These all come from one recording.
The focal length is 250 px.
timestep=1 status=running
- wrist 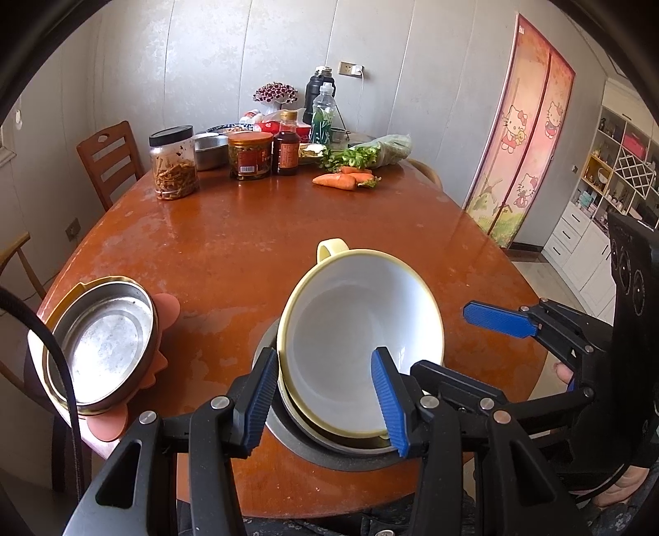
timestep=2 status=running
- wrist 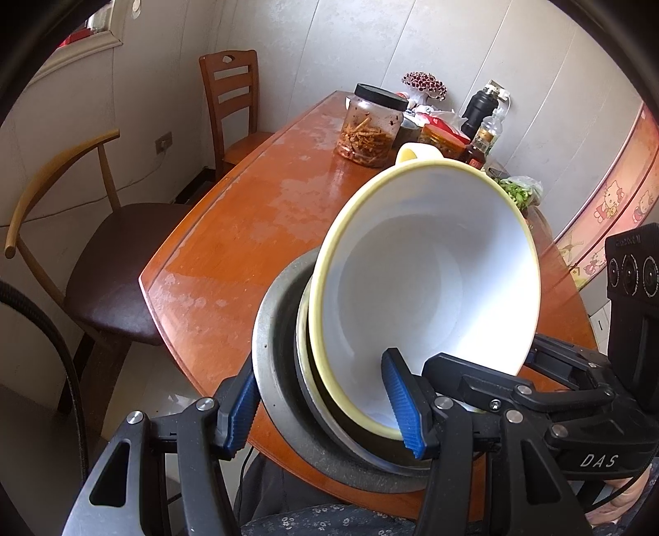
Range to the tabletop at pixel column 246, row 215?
26.3 cm
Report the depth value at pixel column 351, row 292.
11.0 cm
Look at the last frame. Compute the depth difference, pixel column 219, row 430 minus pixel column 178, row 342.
-10.2 cm
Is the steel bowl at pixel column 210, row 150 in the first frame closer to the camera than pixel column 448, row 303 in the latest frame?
No
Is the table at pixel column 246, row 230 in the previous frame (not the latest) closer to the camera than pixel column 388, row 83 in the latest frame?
Yes
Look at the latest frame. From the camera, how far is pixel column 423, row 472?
8.3 cm
